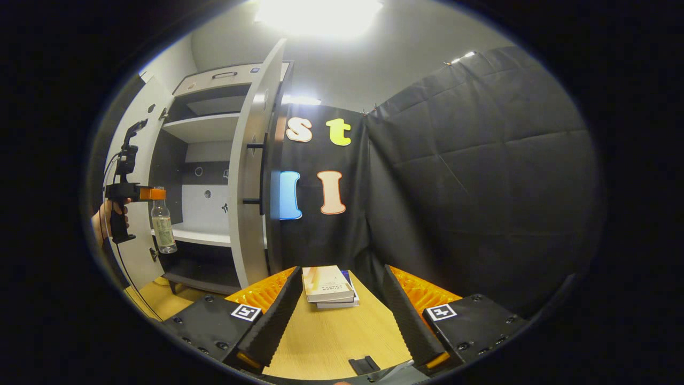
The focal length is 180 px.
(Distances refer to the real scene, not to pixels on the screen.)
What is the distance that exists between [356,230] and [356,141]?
772 millimetres

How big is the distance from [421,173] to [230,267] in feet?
3.436

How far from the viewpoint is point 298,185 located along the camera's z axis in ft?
3.407

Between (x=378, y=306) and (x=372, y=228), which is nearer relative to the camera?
(x=378, y=306)

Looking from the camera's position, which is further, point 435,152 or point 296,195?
point 296,195

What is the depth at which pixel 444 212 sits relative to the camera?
69.4 cm

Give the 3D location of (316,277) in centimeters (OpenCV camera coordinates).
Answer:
(-12.3, 41.9, 69.2)

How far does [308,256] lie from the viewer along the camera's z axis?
1031mm

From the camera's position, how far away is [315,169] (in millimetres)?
1111

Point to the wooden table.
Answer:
[331,337]

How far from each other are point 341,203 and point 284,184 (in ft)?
1.403

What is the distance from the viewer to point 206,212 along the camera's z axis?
0.570m

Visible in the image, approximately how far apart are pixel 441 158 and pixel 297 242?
0.974m

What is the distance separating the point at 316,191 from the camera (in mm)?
1096

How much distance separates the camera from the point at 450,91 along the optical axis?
589 mm

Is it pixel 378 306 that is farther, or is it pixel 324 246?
pixel 324 246

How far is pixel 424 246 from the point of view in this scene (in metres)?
0.782

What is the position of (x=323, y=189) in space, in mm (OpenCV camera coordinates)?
(-128, -52, 1113)
